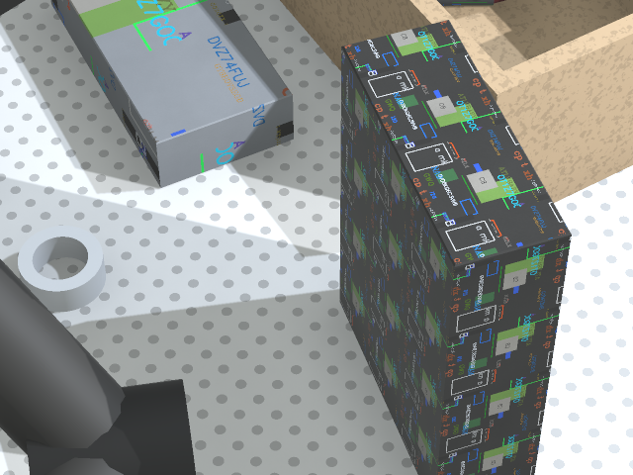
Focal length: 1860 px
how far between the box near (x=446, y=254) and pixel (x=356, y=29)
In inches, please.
13.4
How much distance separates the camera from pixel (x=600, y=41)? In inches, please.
40.7
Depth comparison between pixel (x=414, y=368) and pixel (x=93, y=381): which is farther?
pixel (x=414, y=368)
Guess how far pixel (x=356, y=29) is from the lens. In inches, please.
44.9
